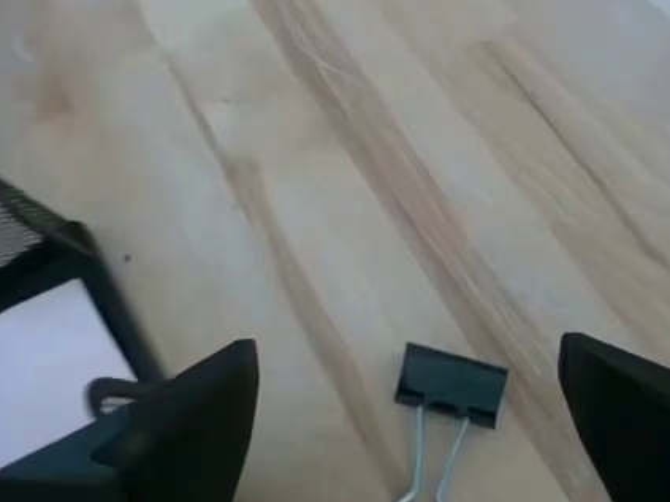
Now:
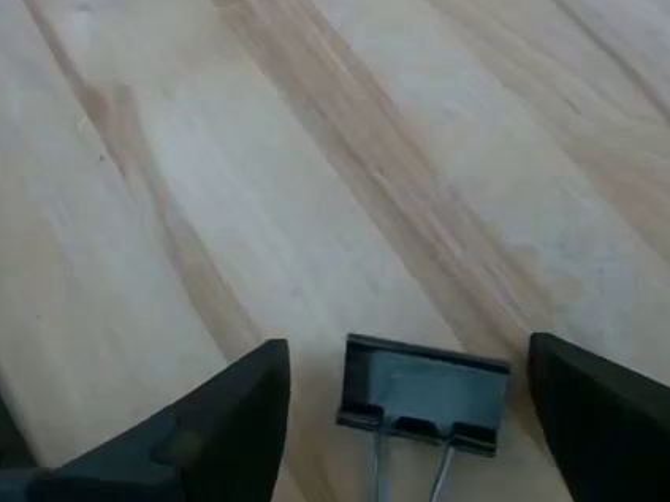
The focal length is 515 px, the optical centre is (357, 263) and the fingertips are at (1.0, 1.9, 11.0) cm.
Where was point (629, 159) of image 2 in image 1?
[594, 243]
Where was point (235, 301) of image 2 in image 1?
[324, 313]
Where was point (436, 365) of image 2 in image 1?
[461, 366]
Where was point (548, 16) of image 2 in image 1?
[548, 140]
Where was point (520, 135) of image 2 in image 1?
[523, 219]
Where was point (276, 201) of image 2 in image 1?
[356, 248]
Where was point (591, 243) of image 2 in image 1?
[566, 296]
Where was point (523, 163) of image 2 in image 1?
[524, 238]
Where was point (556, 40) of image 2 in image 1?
[552, 157]
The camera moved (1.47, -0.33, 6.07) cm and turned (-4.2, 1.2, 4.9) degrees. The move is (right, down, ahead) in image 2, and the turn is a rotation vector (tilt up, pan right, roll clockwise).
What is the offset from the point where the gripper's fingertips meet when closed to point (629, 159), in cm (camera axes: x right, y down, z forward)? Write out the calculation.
Same point in image 1: (594, 243)
Lens distortion: small
Without the rotation = (594, 243) rotated by (4.2, -1.2, -4.9) degrees = (578, 186)
Disparity in x = 578 - 629 = -51 px
Pixels from centre = 578 - 357 = 221 px
Depth = (focal length * move right - pixels from centre * move ahead) / disparity = (515 * 1.47 - 221 * 6.07) / (-51) = (757.05 - 1341.47) / (-51) = -584.42 / (-51) = 11.5 cm
Right of the camera = (x - centre x) * depth / focal length = (629 - 357) * 11.5 / 515 = 6.1 cm
Down from the camera = (y - centre y) * depth / focal length = (159 - 263) * 11.5 / 515 = -2.3 cm
From the fingertips = (right, down, depth) - fingertips = (6.1, -2.3, 11.5) - (1.0, 1.9, 11.0) = (5.1, -4.2, 0.5) cm
Would closing now pinch that exact spot? no
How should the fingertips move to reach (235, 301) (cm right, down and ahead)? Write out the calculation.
Same point in image 1: (324, 313)
Lens distortion: small
Without the rotation = (324, 313) rotated by (4.2, -1.2, -4.9) degrees = (316, 278)
Disparity in x = 316 - 235 = 81 px
Pixels from centre = 316 - 357 = -41 px
Depth = (focal length * move right - pixels from centre * move ahead) / disparity = (515 * 1.47 - (-41) * 6.07) / 81 = (757.05 - (-248.87)) / 81 = 1005.92 / 81 = 12.4 cm
Right of the camera = (x - centre x) * depth / focal length = (235 - 357) * 12.4 / 515 = -2.9 cm
Down from the camera = (y - centre y) * depth / focal length = (301 - 263) * 12.4 / 515 = 0.9 cm
From the fingertips = (right, down, depth) - fingertips = (-2.9, 0.9, 12.4) - (1.0, 1.9, 11.0) = (-3.9, -1.0, 1.4) cm
Would closing now pinch that exact spot? no
